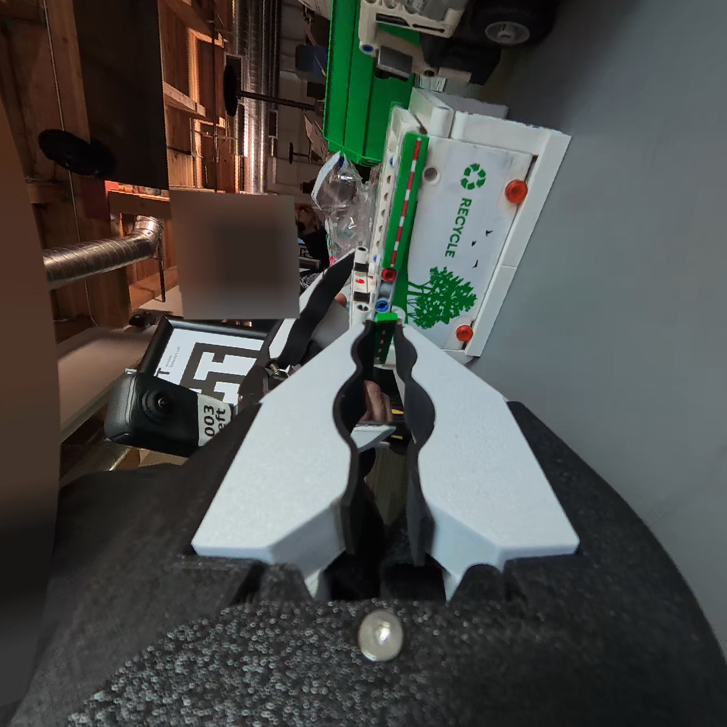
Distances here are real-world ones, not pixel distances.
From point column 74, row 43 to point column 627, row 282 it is 184.0 inches.
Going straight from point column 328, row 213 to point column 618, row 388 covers 24.4 inches.
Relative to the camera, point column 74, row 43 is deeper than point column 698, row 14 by 125.1 inches.
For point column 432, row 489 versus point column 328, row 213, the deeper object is point column 328, row 213.
